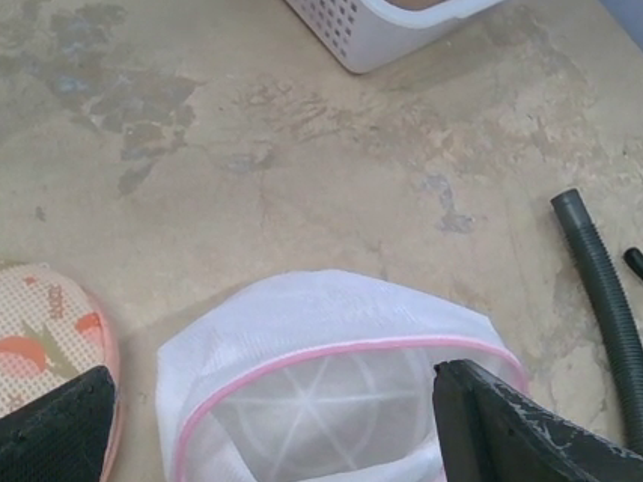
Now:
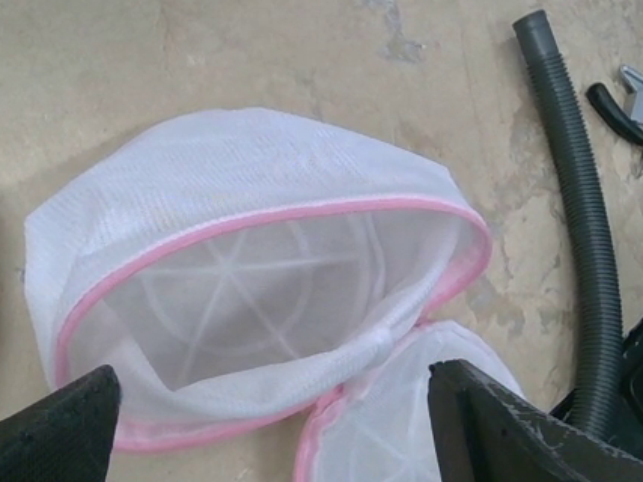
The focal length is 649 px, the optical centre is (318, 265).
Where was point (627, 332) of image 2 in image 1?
out of view
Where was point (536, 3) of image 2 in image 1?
[572, 183]
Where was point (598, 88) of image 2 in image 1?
[633, 251]
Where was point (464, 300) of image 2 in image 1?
hidden
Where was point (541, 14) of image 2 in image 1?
[574, 192]
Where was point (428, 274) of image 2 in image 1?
hidden
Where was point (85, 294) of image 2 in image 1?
[202, 403]
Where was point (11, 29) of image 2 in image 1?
[150, 212]
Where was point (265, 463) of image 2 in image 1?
out of view
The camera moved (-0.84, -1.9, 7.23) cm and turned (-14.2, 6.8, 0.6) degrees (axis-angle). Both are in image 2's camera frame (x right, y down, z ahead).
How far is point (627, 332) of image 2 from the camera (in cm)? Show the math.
Same point in image 1: out of view, so can't triangulate
Estimated depth ~ 44.9 cm
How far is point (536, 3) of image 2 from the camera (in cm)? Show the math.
Same point in image 1: (572, 183)
Lens distortion: small
Corrected for the turn = (572, 183) rotated by (14.2, -6.8, -0.6) degrees = (498, 15)
Shift in x = 498 - 536 = -38 px
Pixels from centre = 498 - 318 = 180 px
Depth = (focal length * move right - pixels from centre * move ahead) / shift = (649 * (-0.84) - 180 * 7.23) / (-38) = (-545.16 - 1301.4) / (-38) = -1846.56 / (-38) = 48.6 cm
